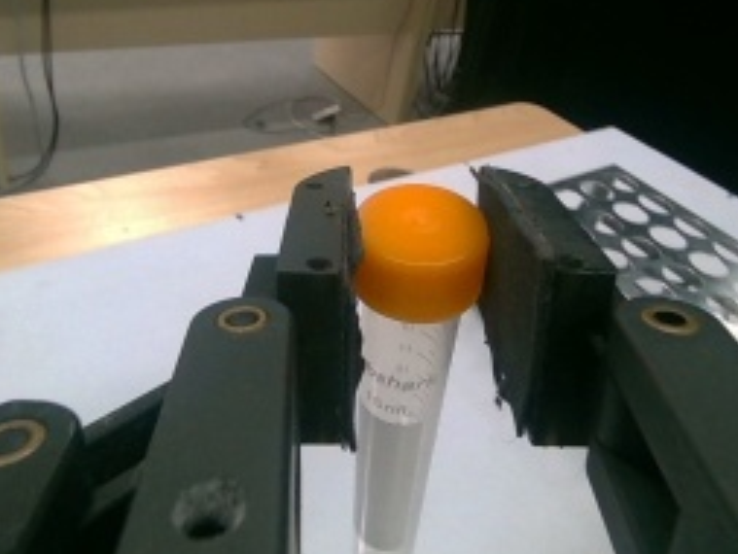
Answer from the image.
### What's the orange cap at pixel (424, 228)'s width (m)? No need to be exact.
0.02 m

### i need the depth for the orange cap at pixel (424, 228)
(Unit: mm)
90 mm

